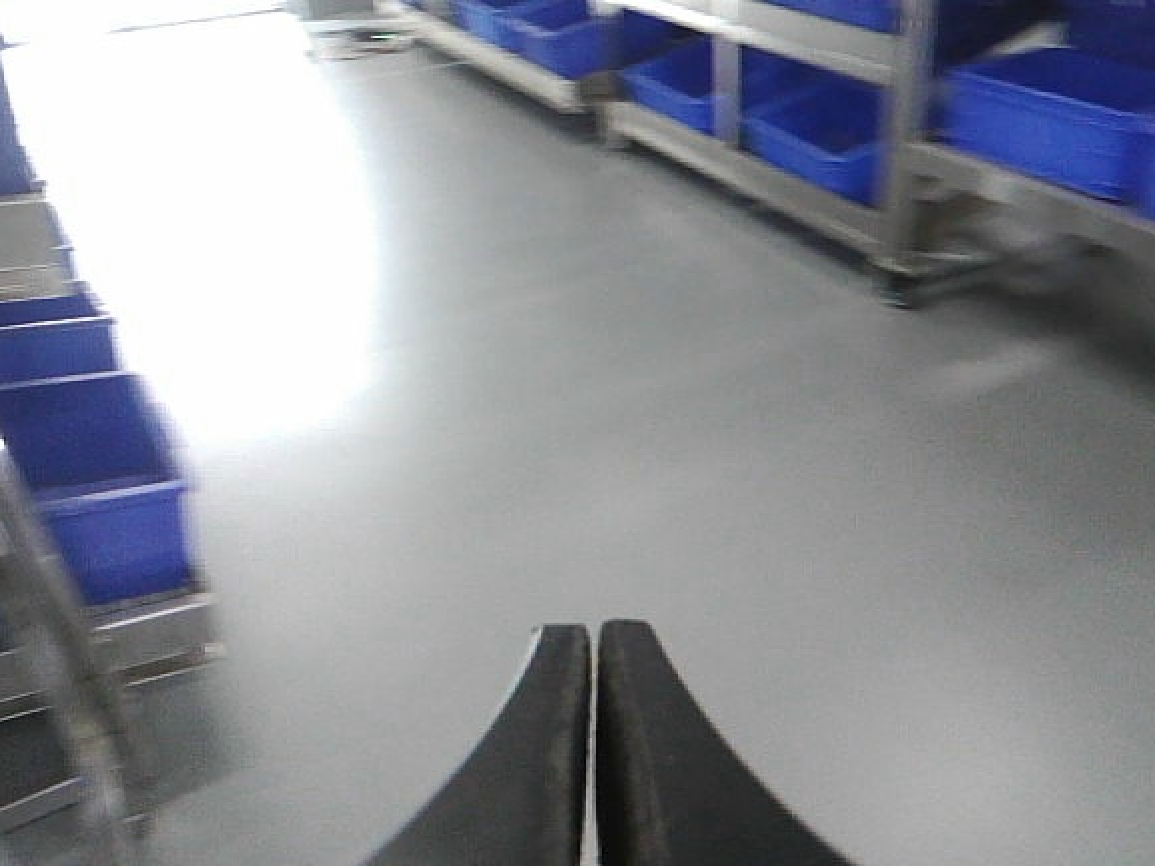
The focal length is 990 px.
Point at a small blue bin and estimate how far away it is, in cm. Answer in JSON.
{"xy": [45, 349], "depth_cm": 145.0}
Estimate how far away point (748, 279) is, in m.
2.543
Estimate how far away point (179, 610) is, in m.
1.243
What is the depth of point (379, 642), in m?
1.513
